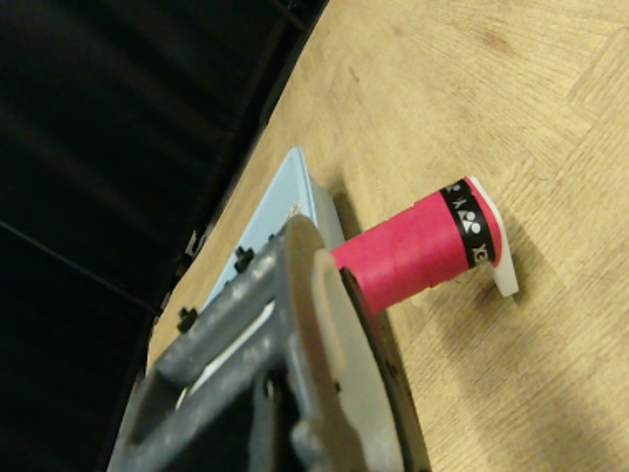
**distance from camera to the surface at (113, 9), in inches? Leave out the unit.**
24.2

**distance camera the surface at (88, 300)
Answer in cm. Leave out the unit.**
72.5

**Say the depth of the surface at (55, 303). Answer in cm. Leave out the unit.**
70.5

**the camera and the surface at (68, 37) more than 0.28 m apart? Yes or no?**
Yes.

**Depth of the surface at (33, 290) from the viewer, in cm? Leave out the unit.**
69.1

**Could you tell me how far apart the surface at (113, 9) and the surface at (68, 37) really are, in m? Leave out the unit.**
0.072

